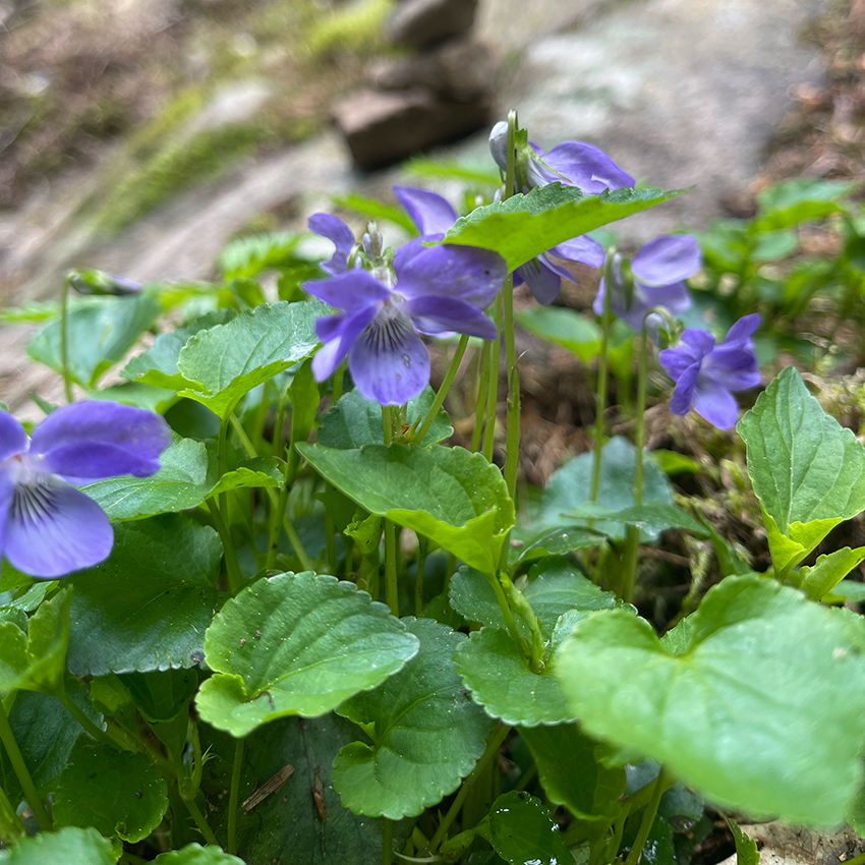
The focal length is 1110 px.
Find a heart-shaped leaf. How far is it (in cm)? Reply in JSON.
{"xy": [297, 650], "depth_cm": 12.1}
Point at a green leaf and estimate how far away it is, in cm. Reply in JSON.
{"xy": [548, 220], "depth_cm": 11.7}
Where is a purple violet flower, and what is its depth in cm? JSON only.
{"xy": [401, 311], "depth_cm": 12.8}
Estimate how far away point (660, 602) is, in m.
0.176
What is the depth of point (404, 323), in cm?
12.8
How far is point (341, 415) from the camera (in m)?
0.141
